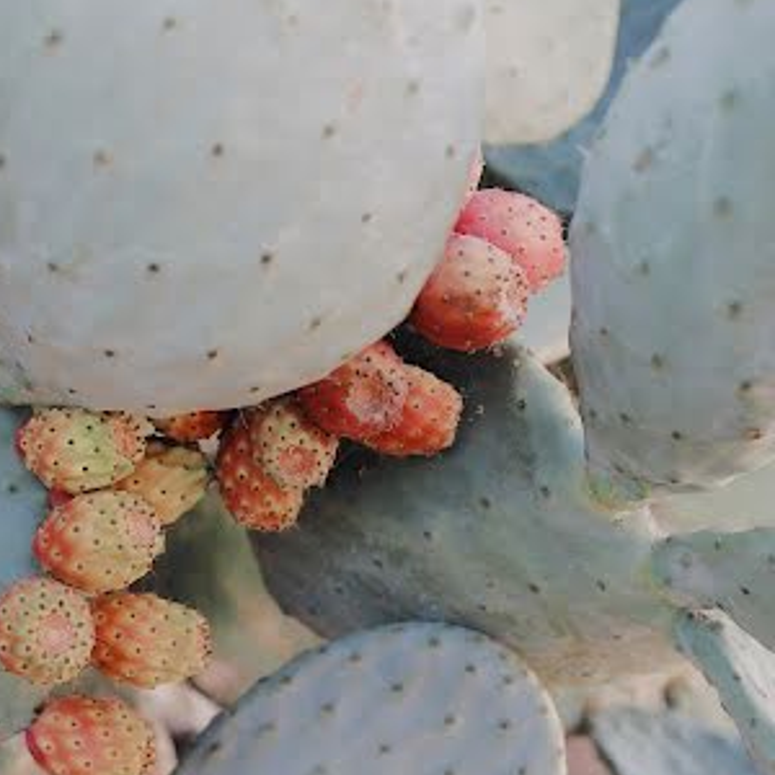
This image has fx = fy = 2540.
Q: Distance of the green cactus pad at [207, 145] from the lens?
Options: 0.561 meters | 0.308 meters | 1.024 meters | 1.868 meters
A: 1.024 meters
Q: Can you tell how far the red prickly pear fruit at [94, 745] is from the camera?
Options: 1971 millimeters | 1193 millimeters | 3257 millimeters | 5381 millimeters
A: 1193 millimeters
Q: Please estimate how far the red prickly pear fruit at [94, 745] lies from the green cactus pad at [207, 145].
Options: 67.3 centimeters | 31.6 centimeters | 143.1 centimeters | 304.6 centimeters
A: 31.6 centimeters
